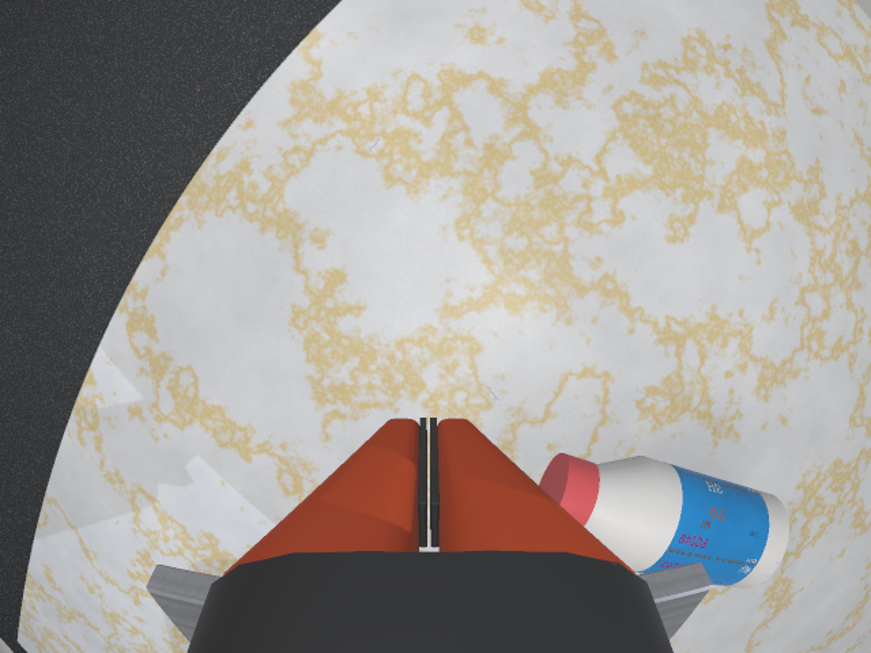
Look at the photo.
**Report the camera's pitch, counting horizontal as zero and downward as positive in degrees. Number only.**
81

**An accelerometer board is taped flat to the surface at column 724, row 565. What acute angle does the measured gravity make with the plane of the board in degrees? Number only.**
82

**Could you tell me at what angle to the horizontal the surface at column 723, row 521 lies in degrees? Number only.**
36

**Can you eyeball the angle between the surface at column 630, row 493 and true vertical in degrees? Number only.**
39

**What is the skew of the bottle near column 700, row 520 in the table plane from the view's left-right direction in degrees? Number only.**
20

